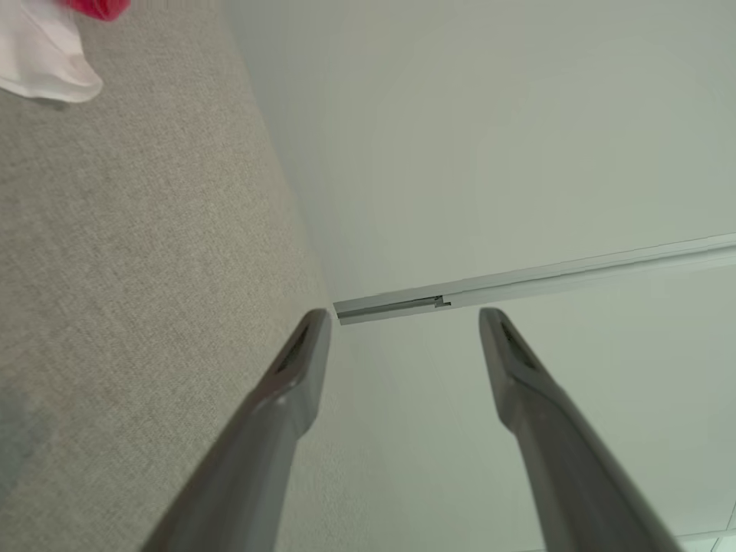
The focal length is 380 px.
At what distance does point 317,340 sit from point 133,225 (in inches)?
5.54

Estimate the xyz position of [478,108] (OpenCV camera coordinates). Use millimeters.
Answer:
(132, -201, 443)

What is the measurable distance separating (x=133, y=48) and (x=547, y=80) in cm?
40.2

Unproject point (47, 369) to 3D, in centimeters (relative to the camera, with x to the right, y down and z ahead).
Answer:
(-11.2, 3.3, 13.9)

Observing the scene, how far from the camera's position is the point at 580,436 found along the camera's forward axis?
5.9 centimetres

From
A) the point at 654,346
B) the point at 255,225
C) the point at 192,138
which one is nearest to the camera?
the point at 192,138

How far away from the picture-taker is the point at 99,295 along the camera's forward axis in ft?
0.537

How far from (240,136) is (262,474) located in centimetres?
30.3

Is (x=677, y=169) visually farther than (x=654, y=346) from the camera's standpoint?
No

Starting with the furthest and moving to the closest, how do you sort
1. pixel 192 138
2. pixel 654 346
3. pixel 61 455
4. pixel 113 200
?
1. pixel 654 346
2. pixel 192 138
3. pixel 113 200
4. pixel 61 455

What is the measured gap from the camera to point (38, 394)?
5.29 inches

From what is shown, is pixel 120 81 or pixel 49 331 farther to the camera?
pixel 120 81

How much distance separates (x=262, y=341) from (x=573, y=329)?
0.494 m

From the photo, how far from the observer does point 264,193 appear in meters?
0.335

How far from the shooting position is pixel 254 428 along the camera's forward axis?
70mm

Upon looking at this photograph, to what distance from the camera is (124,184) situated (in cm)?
18.8

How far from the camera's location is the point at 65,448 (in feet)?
0.455

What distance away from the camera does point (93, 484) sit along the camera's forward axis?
145 millimetres

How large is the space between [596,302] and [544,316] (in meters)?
0.080

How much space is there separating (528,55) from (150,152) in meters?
0.402

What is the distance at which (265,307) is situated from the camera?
0.290 m

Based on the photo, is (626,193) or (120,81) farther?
(626,193)

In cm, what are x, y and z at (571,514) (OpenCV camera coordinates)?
(3.1, 3.7, 5.1)
